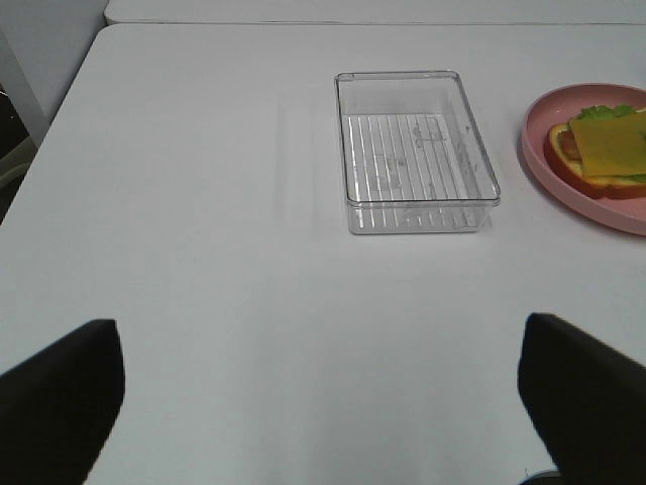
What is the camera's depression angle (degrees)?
53 degrees
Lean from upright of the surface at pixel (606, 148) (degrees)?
86 degrees
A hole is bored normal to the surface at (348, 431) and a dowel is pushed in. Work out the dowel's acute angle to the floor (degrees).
90 degrees
